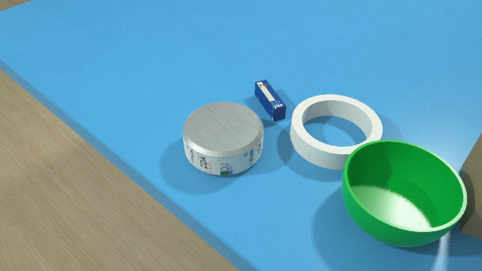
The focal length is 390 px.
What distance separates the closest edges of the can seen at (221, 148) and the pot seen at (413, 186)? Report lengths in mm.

87

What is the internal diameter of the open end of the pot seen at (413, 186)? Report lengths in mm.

98

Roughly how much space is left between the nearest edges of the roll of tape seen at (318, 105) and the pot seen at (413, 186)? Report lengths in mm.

5

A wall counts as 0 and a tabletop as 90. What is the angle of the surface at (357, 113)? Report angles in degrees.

0

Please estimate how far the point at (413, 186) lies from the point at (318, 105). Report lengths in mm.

136

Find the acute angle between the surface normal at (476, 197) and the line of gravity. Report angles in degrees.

90

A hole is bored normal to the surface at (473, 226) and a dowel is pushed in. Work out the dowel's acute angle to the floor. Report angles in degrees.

0

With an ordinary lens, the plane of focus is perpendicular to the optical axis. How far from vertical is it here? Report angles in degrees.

44

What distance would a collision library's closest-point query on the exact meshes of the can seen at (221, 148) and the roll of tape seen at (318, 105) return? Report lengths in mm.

34

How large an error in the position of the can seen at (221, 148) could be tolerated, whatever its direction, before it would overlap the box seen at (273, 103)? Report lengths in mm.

29

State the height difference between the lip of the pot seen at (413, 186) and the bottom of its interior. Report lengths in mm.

37

